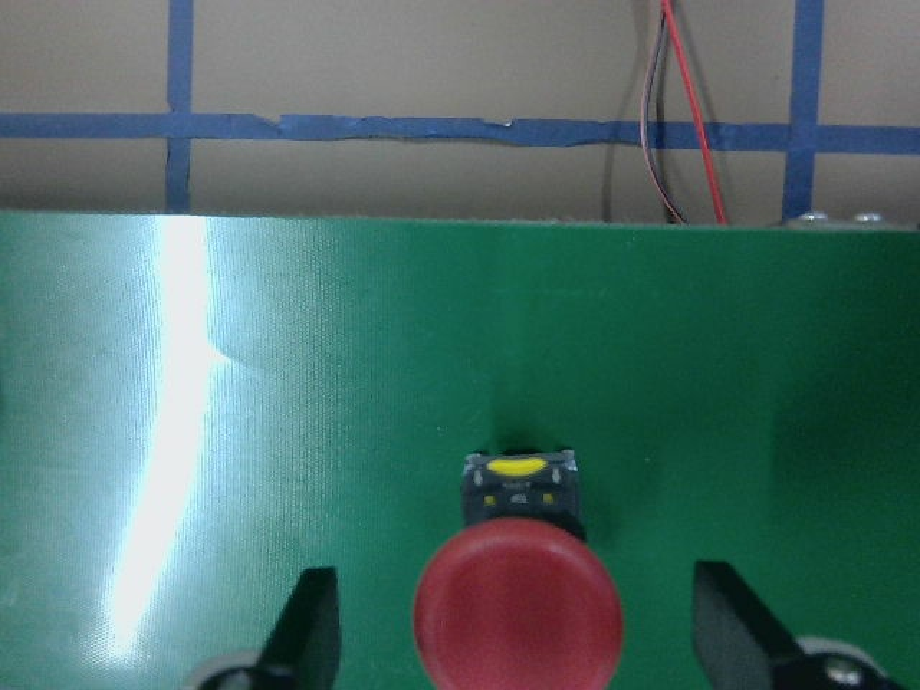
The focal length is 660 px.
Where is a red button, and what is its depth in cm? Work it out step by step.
Location: (519, 611)
Edges: (416, 603), (620, 603)
Size in the image = 620 - 416 = 204 px
Physical size ≈ 4.7 cm
Distance = focal length · physical size / size in the image = 660 · 4.7 / 204 = 15.2 cm
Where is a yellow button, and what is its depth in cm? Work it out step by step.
Location: (522, 466)
Edges: (489, 468), (545, 466)
Size in the image = √((545 - 489)² + (468 - 466)²) = 56 px
Physical size ≈ 1.5 cm
Distance = focal length · physical size / size in the image = 660 · 1.5 / 56 = 17.7 cm
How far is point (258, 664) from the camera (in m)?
0.11
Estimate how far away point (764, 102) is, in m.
0.24
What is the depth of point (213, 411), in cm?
19.5
